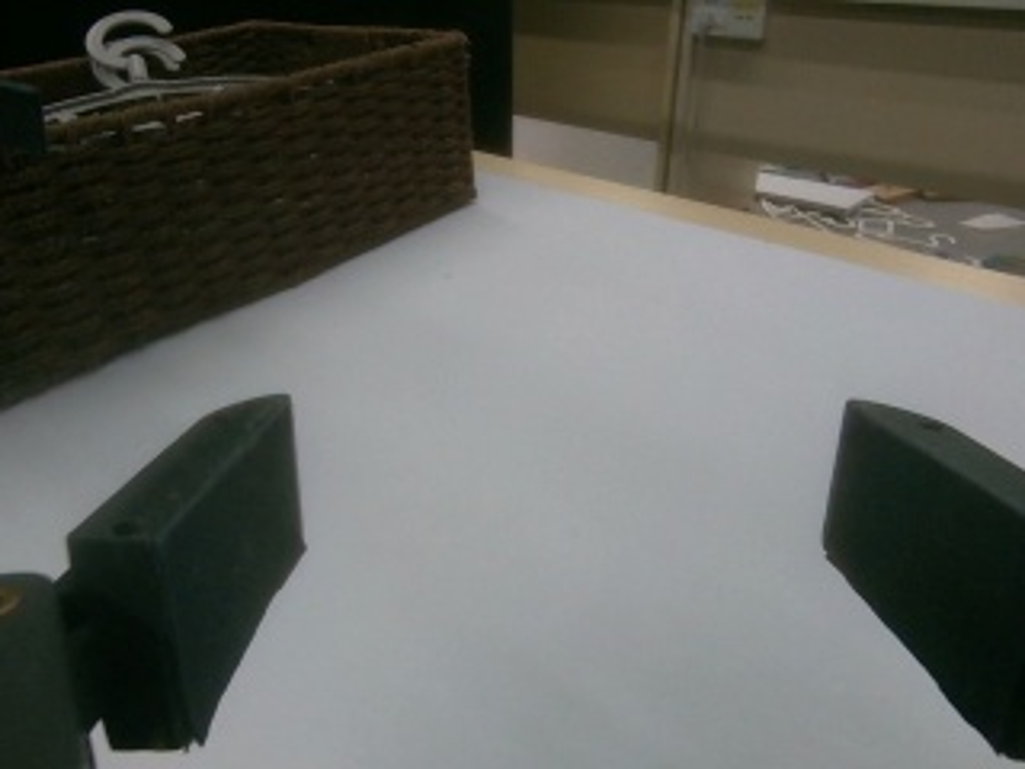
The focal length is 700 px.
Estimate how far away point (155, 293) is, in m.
0.38
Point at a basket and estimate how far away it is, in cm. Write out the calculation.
Location: (196, 200)
Opposite edges: (116, 113), (206, 315)
Size in the image = sqrt((206 - 116)^2 + (315 - 113)^2) = 221 px
Actual size ≈ 11.4 cm
Distance = focal length * actual size / size in the image = 700 * 11.4 / 221 = 36.1 cm
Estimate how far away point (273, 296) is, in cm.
43.5
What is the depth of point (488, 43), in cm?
112.9
